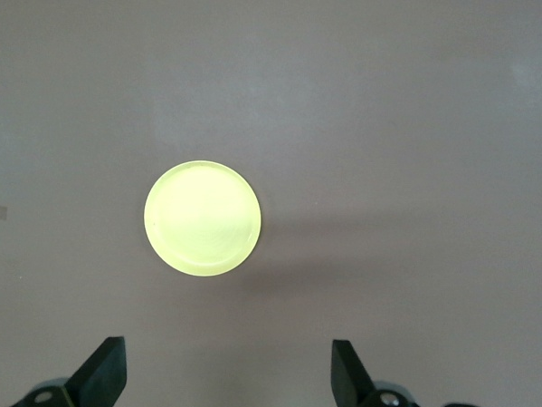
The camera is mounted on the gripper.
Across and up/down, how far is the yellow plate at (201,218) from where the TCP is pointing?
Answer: 71 mm to the left and 13 mm up in the tool frame.
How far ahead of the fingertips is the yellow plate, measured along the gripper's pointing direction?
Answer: Around 407 mm forward.
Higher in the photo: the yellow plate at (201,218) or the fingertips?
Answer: The yellow plate at (201,218) is higher in the photo.
